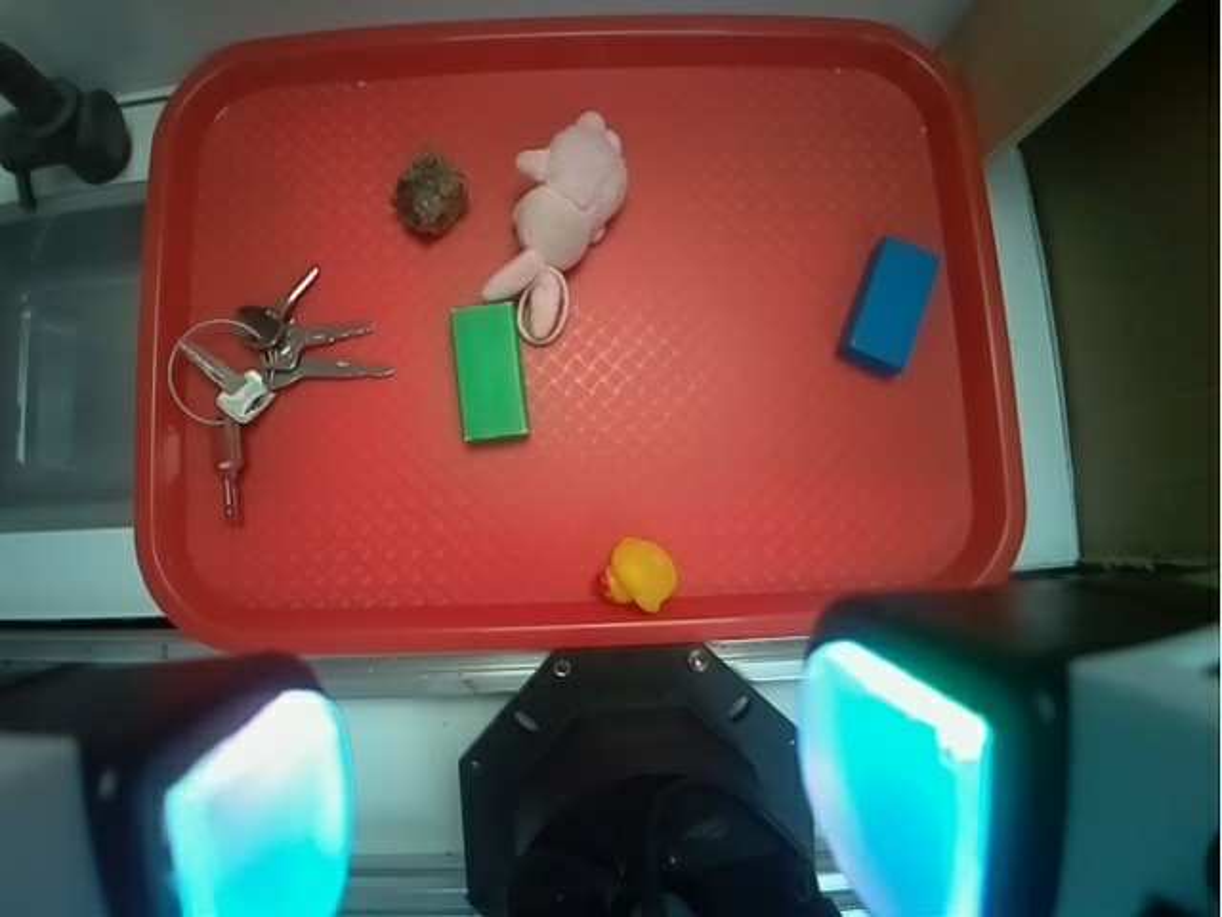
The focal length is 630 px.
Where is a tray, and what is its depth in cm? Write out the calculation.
Location: (573, 602)
Edges: (140, 350), (1001, 317)
Size in the image = sqrt((1001 - 140)^2 + (350 - 317)^2) = 862 px
True size ≈ 41.4 cm
Depth = focal length * true size / size in the image = 630 * 41.4 / 862 = 30.3 cm
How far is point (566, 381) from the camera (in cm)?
30.3
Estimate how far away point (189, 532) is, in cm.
29.5
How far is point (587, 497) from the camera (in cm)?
29.9
